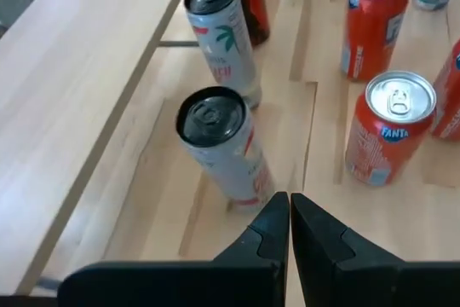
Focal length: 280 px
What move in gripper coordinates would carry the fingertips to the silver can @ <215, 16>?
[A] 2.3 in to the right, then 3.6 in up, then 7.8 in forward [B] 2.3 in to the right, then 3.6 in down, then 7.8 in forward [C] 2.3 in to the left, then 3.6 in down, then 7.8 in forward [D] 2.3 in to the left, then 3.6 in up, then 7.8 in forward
D
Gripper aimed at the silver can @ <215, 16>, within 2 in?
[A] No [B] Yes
A
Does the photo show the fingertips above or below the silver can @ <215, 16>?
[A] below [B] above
A
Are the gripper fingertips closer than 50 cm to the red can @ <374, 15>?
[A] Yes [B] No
A
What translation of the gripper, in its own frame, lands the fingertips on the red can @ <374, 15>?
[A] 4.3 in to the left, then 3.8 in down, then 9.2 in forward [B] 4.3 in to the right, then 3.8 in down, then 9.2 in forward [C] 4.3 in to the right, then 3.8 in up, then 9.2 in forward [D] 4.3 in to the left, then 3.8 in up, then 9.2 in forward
C
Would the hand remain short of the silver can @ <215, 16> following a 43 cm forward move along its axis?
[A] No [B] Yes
A
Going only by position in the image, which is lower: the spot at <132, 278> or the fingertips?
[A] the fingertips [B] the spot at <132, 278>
B
